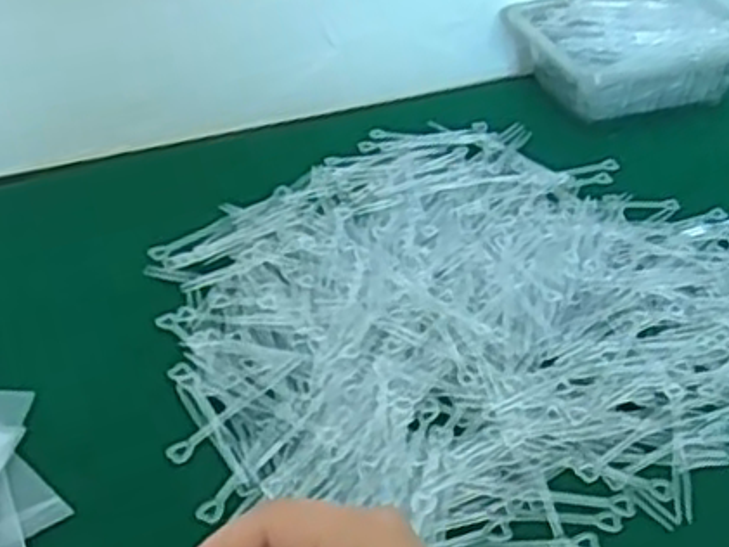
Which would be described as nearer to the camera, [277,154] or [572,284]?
[572,284]

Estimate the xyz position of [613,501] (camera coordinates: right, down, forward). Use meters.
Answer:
(0.122, 0.112, 0.511)

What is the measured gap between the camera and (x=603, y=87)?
0.750 m

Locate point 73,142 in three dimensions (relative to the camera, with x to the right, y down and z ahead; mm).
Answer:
(-193, -88, 747)

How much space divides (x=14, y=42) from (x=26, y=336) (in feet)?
0.740

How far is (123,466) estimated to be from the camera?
538 mm

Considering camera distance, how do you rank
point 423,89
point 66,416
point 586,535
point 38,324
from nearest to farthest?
1. point 586,535
2. point 66,416
3. point 38,324
4. point 423,89

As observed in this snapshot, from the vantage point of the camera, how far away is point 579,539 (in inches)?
19.39

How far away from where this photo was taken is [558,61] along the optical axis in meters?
0.763

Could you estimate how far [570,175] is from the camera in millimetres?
724

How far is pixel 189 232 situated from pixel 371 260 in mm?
129

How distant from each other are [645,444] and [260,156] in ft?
1.159

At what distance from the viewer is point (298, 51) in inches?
30.74

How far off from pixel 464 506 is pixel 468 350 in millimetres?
103

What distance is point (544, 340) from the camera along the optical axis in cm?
58.7

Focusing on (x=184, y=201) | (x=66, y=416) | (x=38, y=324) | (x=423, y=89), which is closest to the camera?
(x=66, y=416)

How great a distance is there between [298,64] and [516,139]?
0.167 m

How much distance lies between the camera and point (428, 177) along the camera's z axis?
2.374ft

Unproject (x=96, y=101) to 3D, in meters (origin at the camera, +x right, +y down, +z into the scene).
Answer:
(-0.179, -0.116, 0.747)

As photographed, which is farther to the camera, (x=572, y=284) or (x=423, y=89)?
(x=423, y=89)

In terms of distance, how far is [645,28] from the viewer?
0.781m

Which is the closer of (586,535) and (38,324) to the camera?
(586,535)

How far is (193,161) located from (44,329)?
0.608ft
